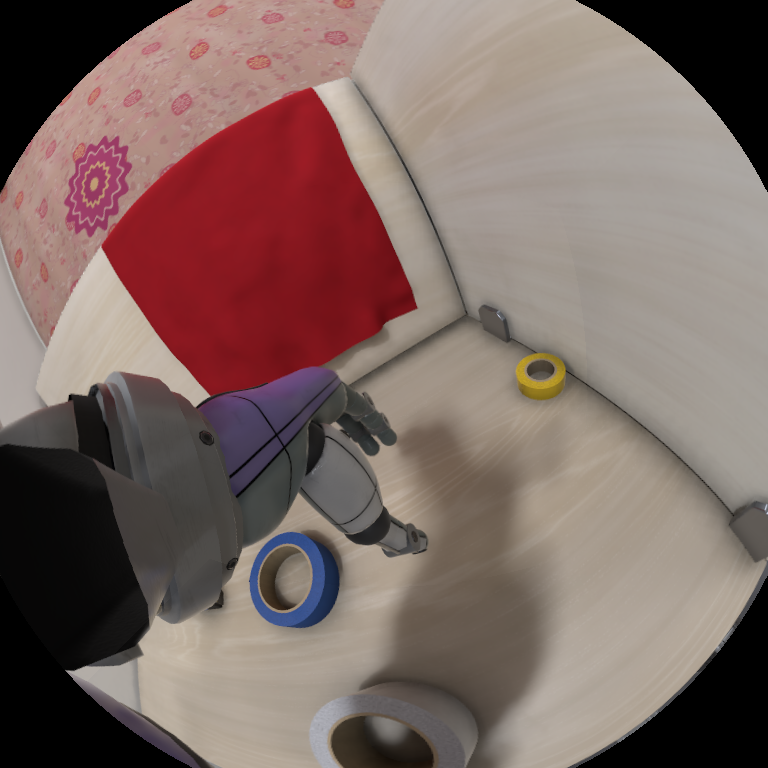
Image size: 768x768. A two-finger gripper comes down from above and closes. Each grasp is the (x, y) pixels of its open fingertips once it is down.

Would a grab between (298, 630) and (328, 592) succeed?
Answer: No

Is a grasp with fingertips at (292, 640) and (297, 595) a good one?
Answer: Yes

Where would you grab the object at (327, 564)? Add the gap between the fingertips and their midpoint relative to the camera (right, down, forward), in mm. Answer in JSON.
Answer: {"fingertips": [[282, 633], [290, 601]], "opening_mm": 41, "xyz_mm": [-103, 246, 179]}

